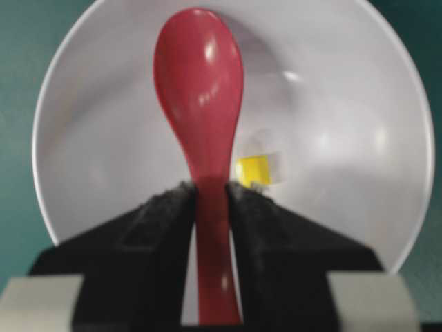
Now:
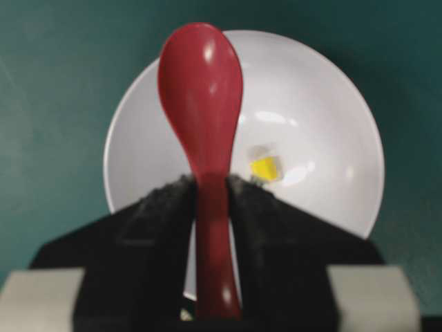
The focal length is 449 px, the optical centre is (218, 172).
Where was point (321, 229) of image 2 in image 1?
on the gripper
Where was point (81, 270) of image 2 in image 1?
on the gripper
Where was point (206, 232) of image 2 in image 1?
moved
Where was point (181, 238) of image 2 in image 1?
on the gripper
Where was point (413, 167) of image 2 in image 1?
out of view
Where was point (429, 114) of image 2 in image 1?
out of view
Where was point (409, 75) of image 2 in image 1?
out of view
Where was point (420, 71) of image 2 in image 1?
out of view
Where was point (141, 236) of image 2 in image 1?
on the gripper
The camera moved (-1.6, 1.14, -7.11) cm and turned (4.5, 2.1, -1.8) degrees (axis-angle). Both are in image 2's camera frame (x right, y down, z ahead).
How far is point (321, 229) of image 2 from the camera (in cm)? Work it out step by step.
Match in image 1: it moves with the camera, so can't triangulate
Depth: about 9.6 cm
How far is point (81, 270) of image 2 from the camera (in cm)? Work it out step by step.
Match in image 1: it moves with the camera, so can't triangulate
Depth: about 7.9 cm
